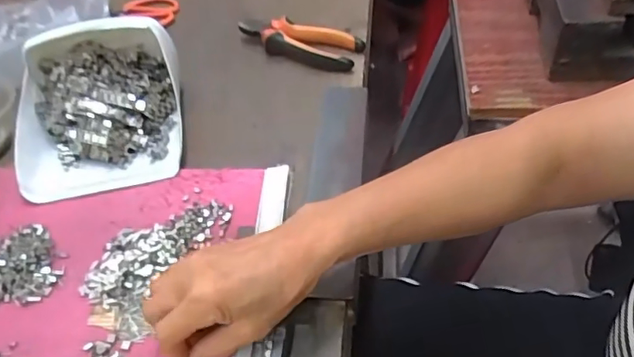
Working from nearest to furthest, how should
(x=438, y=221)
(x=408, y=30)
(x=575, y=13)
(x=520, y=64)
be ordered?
(x=438, y=221) → (x=575, y=13) → (x=520, y=64) → (x=408, y=30)

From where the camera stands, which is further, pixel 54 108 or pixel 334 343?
pixel 54 108

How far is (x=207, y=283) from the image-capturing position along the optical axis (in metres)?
0.34

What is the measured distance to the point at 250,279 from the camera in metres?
0.35

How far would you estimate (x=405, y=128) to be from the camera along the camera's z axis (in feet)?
3.31

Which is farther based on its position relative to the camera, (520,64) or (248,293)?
(520,64)

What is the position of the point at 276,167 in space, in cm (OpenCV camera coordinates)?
(-3.7, -1.0, 50.5)

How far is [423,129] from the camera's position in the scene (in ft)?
3.34

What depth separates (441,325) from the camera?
56.2 cm

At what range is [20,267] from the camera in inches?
17.62

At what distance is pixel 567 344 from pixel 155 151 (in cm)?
45.5

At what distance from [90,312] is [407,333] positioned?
308 millimetres

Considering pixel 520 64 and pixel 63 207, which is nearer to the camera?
pixel 63 207

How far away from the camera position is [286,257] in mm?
354

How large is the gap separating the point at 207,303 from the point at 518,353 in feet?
1.18

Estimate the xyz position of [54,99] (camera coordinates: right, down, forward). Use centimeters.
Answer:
(-25.9, -7.8, 54.3)

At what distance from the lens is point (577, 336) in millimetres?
536

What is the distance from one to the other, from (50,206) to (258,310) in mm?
260

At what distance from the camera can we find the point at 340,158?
51.9 centimetres

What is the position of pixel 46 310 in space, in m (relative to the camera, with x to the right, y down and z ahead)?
(-0.212, 0.104, 0.435)

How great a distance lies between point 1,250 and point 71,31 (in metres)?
0.22

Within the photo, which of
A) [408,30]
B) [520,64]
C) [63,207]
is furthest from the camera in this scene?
[408,30]

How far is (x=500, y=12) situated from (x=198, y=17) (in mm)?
408
